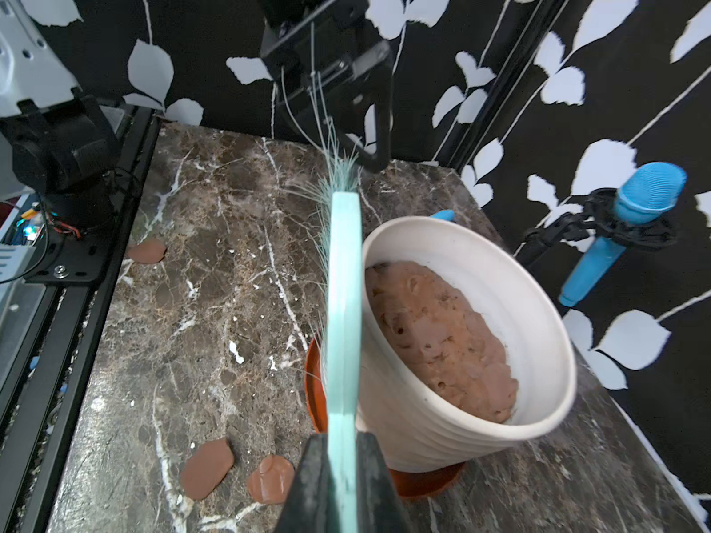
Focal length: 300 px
I'd like the distance from the camera to the spot at pixel (164, 448). Report lengths in inches. No need to be exact. Tell me briefly. Answer: 10 inches from the camera.
How far back from the lens is the spot at pixel (199, 196)? Report lengths in inches. No need to be exact. Tell me briefly. Answer: Approximately 19 inches.
which one closer to camera, the spot at pixel (396, 503) or the spot at pixel (38, 285)? Tell me briefly. Answer: the spot at pixel (396, 503)
Distance from camera: which is greater, the spot at pixel (238, 339) or the spot at pixel (586, 19)? Answer in a sentence. Answer: The spot at pixel (586, 19) is further away.
Distance from camera to the spot at pixel (285, 511): does it exceed 5 inches? (Y/N) Answer: N
